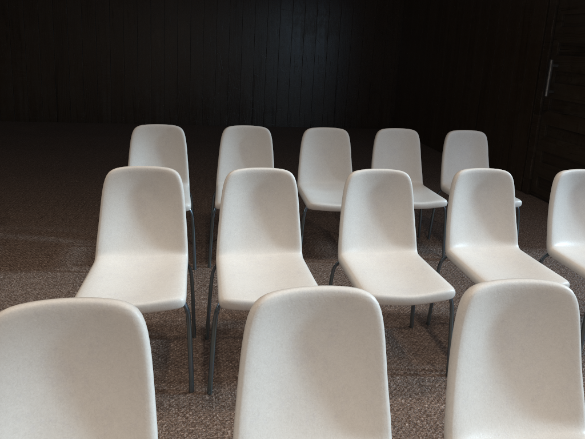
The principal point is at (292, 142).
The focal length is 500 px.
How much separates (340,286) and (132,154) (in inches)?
99.5

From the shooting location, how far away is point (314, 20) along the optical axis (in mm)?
8671

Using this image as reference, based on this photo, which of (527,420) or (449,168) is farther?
(449,168)

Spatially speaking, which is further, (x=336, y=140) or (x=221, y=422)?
(x=336, y=140)

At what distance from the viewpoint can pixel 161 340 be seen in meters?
2.56

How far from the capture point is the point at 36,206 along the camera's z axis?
438cm

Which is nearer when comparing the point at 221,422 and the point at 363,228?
the point at 221,422

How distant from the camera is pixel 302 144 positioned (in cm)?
376

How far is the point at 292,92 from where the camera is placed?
8.86 m

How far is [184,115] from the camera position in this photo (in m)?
8.61

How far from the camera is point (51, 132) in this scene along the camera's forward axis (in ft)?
24.5

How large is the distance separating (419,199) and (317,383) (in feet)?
7.97

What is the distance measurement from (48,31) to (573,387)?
8.39 meters

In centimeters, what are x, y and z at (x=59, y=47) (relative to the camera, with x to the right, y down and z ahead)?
(-373, -151, 803)

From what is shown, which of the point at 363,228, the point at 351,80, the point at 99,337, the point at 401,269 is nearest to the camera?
the point at 99,337

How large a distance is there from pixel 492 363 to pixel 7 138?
7132mm

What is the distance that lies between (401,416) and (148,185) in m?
1.55

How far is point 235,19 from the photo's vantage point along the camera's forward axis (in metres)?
8.43

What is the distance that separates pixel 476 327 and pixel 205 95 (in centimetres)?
758

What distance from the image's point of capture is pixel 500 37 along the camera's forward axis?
6048 mm

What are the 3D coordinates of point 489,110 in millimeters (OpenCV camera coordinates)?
(2460, -393, 6240)

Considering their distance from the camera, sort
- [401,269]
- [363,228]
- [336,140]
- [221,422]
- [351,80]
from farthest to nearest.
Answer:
1. [351,80]
2. [336,140]
3. [363,228]
4. [401,269]
5. [221,422]

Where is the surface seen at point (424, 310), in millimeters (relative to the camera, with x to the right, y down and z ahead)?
(788, 1004, 2984)
